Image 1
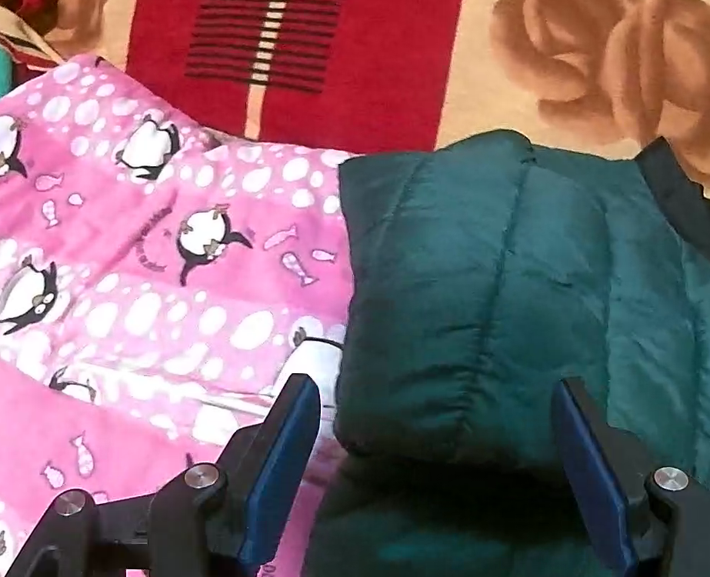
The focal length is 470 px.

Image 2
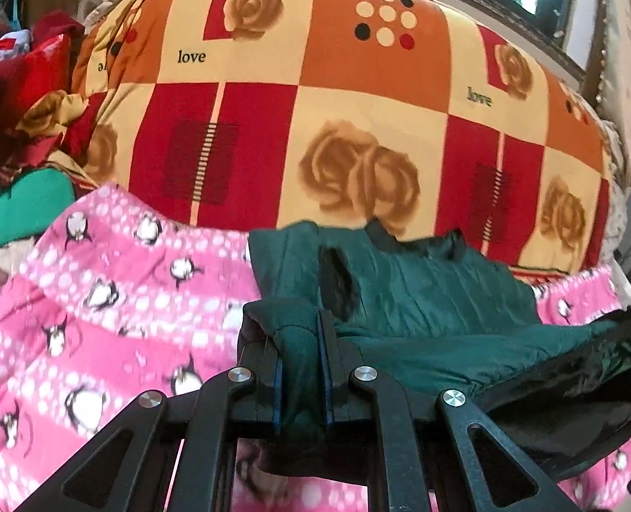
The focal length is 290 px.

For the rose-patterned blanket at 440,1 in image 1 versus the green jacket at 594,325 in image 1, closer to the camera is the green jacket.
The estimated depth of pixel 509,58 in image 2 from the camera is 38.6 cm.
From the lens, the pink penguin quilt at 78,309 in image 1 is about 22.5 cm away.
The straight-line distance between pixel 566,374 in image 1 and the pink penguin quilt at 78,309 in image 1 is 23.7 cm.
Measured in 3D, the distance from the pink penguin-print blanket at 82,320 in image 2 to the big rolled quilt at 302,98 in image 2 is 44.9 cm.
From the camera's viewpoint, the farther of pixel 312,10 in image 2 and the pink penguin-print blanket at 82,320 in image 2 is pixel 312,10 in image 2.
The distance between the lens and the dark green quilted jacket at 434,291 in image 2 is 33.8 cm.
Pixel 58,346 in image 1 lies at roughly 21.5 cm from the camera.
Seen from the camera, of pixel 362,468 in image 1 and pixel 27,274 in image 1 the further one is pixel 27,274 in image 1.
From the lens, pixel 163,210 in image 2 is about 42.9 cm away.
